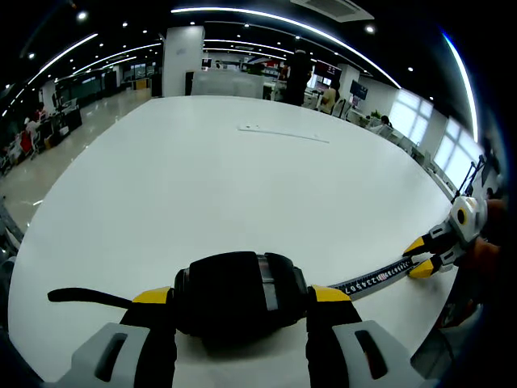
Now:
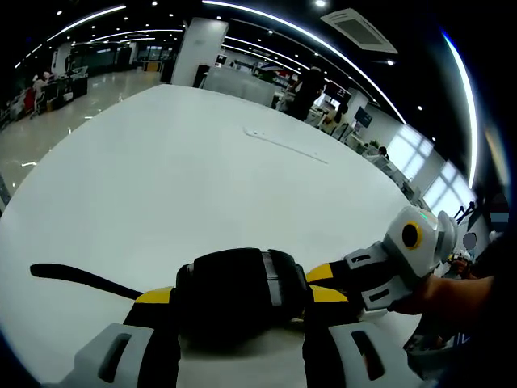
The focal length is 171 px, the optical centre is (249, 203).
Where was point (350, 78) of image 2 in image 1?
[336, 53]
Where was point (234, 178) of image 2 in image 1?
[234, 176]
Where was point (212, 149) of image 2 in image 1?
[208, 151]
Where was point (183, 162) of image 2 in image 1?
[181, 170]
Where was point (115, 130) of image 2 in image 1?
[112, 154]
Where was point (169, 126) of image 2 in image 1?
[163, 138]
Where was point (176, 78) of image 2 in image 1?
[166, 90]
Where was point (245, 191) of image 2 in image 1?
[247, 187]
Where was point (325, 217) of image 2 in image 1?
[336, 198]
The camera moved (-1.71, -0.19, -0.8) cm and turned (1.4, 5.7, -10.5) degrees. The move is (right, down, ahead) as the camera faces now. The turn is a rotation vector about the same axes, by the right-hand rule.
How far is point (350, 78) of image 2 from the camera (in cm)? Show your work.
Match in image 1: (336, 53)
Lens distortion: too large to triangulate
Depth by eye ≈ 408.2 cm
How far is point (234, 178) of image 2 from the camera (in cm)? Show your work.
Match in image 1: (234, 176)
Lens distortion: small
Corrected for the turn = (234, 176) rotated by (-1.4, -5.7, 10.5) degrees = (222, 176)
Parallax in x = 222 - 234 = -12 px
Pixels from centre = 222 - 249 = -27 px
Depth = (focal length * move right - pixels from centre * move ahead) / parallax = (171 * (-1.71) - (-27) * (-0.8)) / (-12) = (-292.41 - 21.6) / (-12) = -314.01 / (-12) = 26.2 cm
